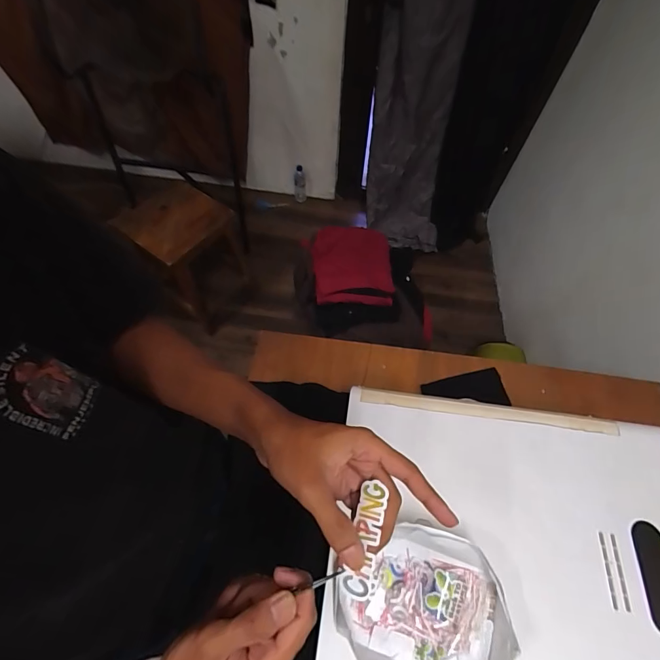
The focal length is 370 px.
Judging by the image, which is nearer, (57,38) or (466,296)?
(57,38)

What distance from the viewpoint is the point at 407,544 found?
48.8cm

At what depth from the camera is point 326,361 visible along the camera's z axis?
2.639 feet

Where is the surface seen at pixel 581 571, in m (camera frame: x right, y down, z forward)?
(0.330, 0.313, 0.483)

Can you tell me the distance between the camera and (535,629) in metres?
0.460

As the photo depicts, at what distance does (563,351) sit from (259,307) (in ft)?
5.123

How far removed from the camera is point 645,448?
1.780 ft

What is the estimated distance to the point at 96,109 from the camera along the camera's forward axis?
5.087ft

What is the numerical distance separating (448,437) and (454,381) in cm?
23.8

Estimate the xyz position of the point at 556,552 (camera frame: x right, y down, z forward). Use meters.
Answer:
(0.308, 0.297, 0.499)

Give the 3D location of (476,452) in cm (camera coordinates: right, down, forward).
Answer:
(22.5, 18.5, 56.1)

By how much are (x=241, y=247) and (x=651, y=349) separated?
1965 mm

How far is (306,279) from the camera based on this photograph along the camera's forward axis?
110.0 cm

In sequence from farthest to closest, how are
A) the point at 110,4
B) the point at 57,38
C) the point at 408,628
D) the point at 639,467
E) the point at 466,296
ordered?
the point at 466,296 → the point at 57,38 → the point at 110,4 → the point at 639,467 → the point at 408,628

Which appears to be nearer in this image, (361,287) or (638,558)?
(638,558)

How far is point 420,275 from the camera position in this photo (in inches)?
73.67

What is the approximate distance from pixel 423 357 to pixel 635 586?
457 mm

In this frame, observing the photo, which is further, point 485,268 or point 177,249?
point 485,268

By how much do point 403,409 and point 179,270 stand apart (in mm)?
1060

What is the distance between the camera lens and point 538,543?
50.8 cm

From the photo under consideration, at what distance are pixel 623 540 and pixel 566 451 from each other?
120 millimetres

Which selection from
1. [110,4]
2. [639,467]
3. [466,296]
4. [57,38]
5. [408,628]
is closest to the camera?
[408,628]

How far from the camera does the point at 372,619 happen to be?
1.499 ft
